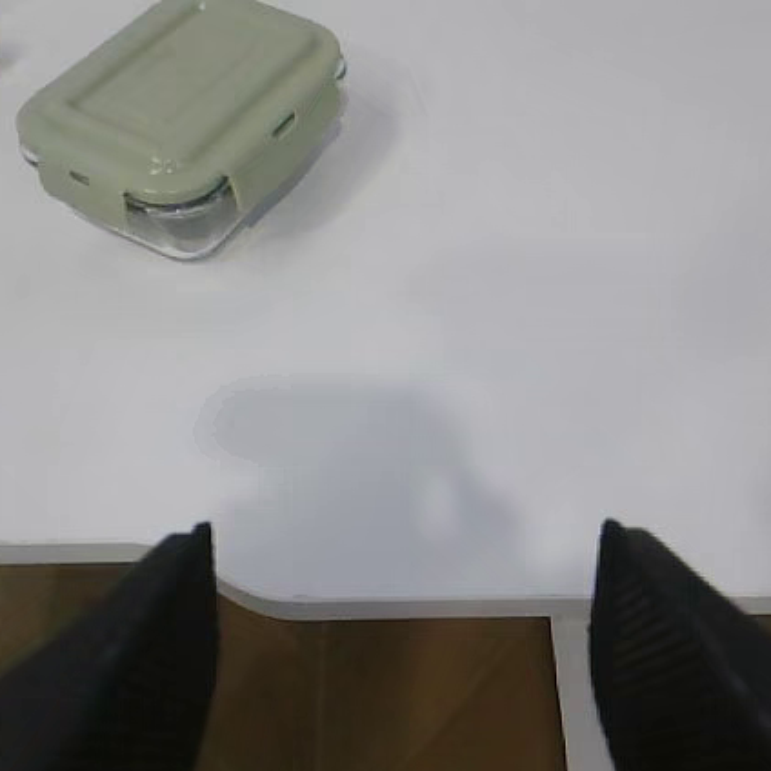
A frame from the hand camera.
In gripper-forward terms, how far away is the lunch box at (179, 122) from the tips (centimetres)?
roughly 29.9 centimetres

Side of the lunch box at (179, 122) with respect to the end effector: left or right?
left

